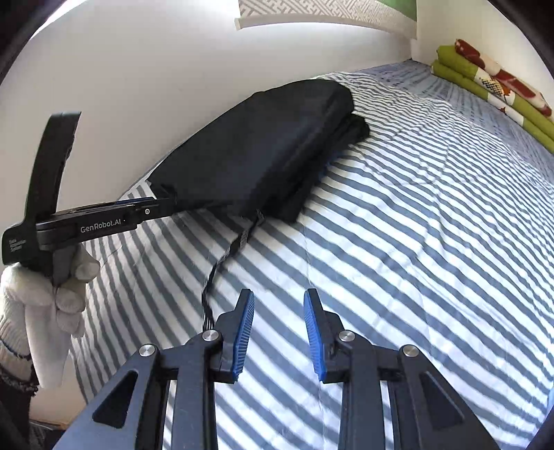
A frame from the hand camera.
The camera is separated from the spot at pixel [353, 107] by 26.3 cm.
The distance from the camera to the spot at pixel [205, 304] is 18.5 cm.
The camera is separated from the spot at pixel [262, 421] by 12.0 cm.
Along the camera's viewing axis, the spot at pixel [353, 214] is 21.1 cm out.
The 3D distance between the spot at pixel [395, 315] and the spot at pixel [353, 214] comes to 11.0 cm.
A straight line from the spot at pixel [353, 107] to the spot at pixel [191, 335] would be 36.0 cm long.
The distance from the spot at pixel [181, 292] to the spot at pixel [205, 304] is 3.2 cm.
